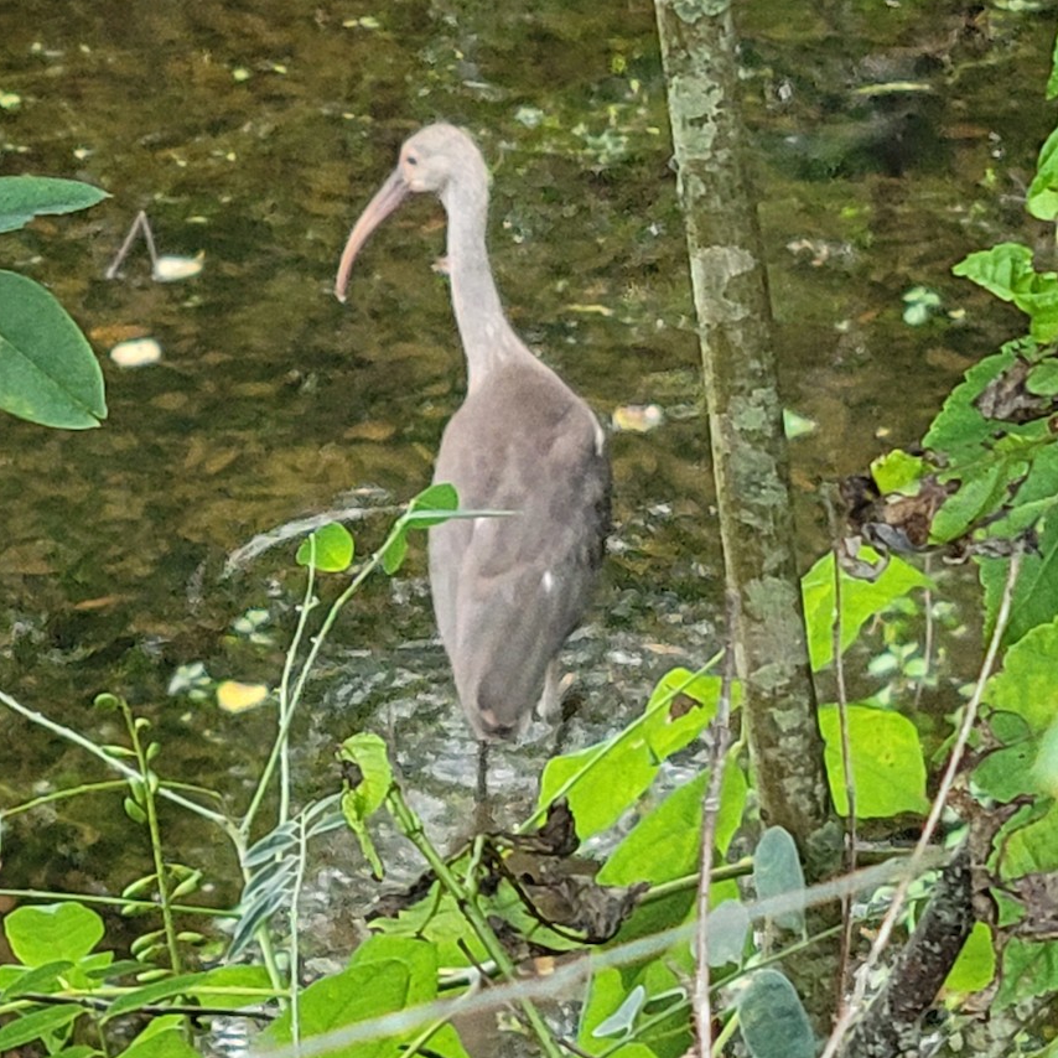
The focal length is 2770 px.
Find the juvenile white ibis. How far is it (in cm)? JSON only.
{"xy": [502, 466], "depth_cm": 237.4}
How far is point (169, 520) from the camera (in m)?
3.02
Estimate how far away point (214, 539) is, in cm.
297.5
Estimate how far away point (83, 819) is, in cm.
259.6
